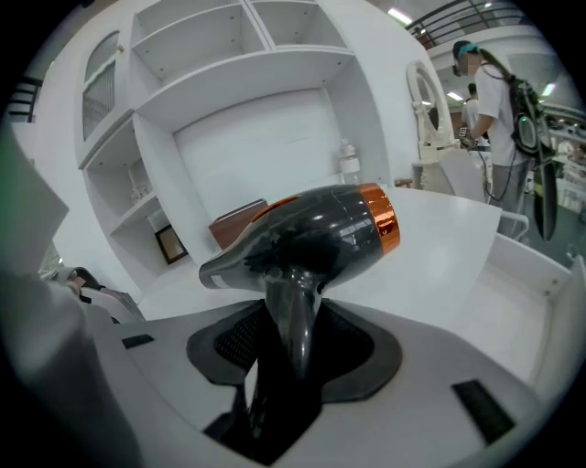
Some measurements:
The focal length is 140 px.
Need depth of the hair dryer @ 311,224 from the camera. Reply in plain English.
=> The distance from the camera to the hair dryer @ 311,224 comes out to 0.086 metres.
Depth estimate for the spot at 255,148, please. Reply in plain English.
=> From the lens, the spot at 255,148 is about 0.503 metres away.
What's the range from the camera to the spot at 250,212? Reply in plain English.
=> The distance between the lens and the spot at 250,212 is 0.414 metres.
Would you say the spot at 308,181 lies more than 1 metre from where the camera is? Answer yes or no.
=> No
